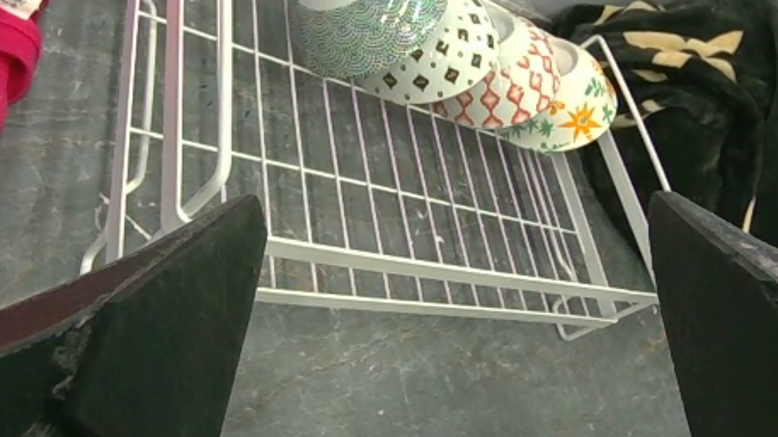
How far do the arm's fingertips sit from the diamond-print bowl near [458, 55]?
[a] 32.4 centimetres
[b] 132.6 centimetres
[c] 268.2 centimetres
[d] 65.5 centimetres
a

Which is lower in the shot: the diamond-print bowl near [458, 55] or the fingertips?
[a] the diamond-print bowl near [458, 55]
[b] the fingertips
b

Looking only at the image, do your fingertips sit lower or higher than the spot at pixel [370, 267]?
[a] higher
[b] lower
a

